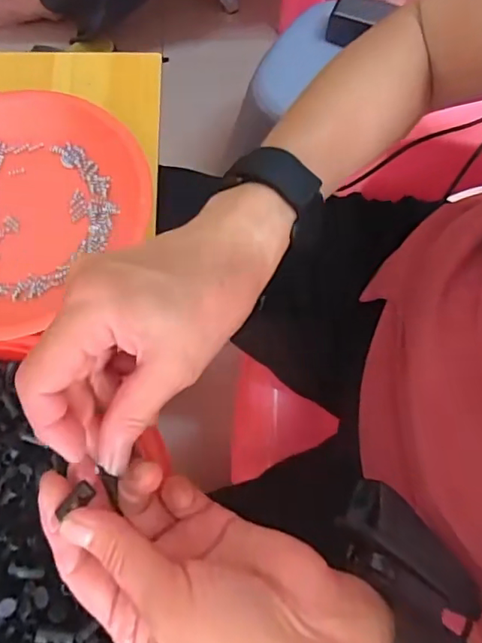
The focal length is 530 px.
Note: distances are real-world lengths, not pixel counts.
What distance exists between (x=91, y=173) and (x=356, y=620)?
0.31m

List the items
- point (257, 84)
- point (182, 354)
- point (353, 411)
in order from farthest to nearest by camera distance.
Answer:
point (257, 84)
point (353, 411)
point (182, 354)

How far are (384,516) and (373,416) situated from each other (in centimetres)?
12.2

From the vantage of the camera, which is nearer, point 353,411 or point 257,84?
point 353,411

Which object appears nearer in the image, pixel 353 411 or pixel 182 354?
pixel 182 354

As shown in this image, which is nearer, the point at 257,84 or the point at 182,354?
the point at 182,354

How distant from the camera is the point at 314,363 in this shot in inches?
20.86

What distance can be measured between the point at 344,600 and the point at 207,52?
41.34 inches

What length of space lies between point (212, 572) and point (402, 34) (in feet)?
0.99

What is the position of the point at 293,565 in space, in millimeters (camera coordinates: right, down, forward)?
(20, 95, 256)

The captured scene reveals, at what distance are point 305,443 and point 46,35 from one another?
1.02 meters

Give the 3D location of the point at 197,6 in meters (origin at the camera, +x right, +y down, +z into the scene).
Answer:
(-0.092, -0.678, 0.998)

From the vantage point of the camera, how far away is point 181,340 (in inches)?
9.14

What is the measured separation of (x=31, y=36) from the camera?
1023mm

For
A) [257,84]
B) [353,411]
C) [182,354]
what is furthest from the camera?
[257,84]

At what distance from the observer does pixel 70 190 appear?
0.38 meters

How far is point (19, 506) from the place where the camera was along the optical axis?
304 mm

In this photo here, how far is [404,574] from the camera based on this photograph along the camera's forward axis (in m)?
0.28

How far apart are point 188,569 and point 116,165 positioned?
10.17 inches

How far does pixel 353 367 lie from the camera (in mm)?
530

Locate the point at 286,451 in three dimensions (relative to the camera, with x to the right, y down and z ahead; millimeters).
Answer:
(37, 104, 517)

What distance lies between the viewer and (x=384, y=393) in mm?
393

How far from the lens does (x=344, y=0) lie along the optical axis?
644 mm
